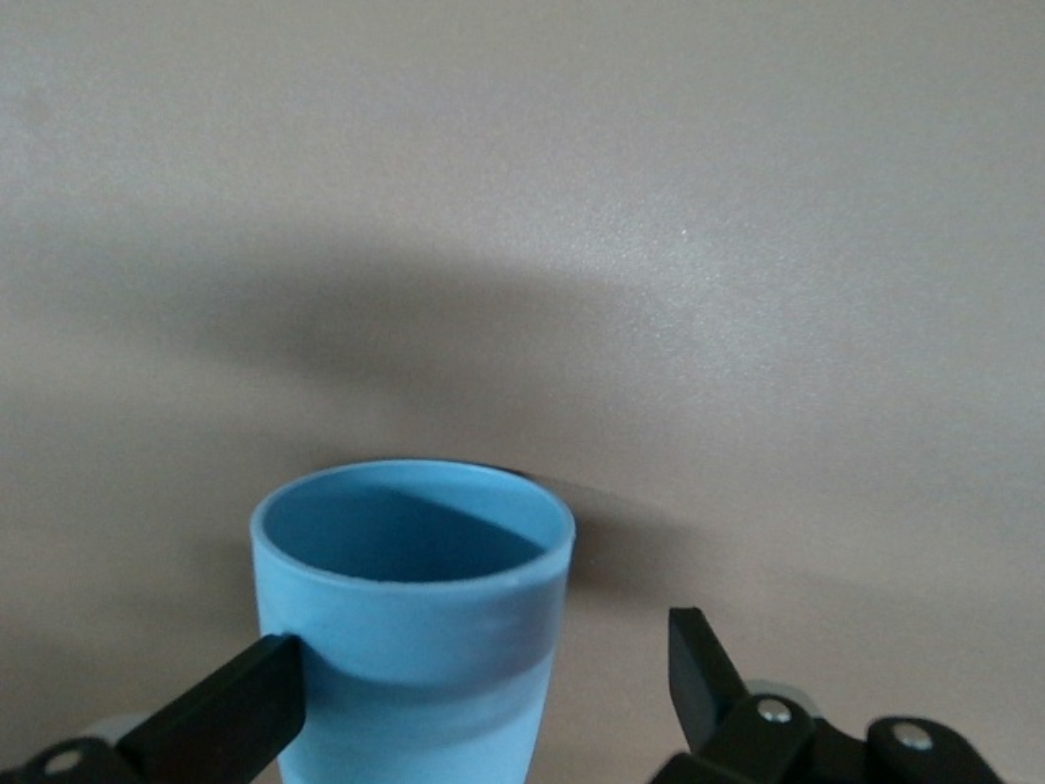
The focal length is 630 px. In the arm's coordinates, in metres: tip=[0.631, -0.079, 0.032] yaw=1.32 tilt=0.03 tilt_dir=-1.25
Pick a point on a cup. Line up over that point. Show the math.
Cup: at (407, 619)
Where the gripper would land: (485, 624)
Offset right in the picture ≈ -0.013 m
Offset up in the picture ≈ 0.016 m
Picture right, in the arm's axes = (cos(yaw), sin(yaw)) = (cos(1.32), sin(1.32)) = (0.248, 0.969)
Picture up, in the arm's axes = (-sin(yaw), cos(yaw)) = (-0.969, 0.248)
Move = offset right * picture right + offset up * picture up = -0.013 * (0.248, 0.969) + 0.016 * (-0.969, 0.248) = (-0.019, -0.009) m
Target = tip + move = (0.631, -0.079) + (-0.019, -0.009) = (0.612, -0.088) m
Distance to move = sqrt((-0.019)^2 + (-0.009)^2) = 0.021 m
Lined up already (within 0.02 m)? 0.021 >= 0.02, so no
